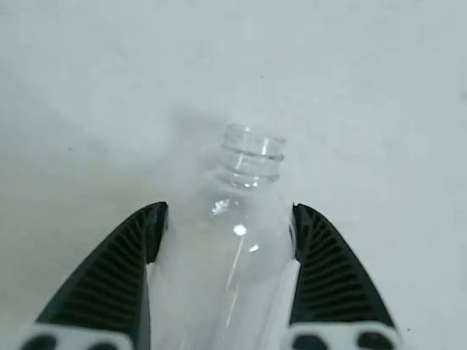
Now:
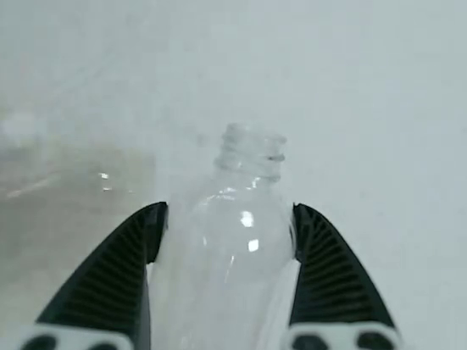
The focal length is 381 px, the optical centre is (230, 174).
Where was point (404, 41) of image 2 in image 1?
out of view
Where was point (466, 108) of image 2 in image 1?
out of view
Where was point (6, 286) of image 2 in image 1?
out of view
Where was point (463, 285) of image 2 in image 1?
[339, 100]
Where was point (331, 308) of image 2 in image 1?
on the gripper
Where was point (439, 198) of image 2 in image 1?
out of view
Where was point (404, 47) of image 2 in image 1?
out of view
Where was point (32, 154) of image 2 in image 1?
out of view
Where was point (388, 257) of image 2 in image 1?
[196, 69]
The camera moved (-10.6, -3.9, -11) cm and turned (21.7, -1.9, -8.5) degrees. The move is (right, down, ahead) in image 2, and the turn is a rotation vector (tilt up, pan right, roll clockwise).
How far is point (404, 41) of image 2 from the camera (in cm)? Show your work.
In image 1: out of view, so can't triangulate
Depth ≈ 27.2 cm
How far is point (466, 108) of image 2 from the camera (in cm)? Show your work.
In image 1: out of view, so can't triangulate
Depth ≈ 27.0 cm
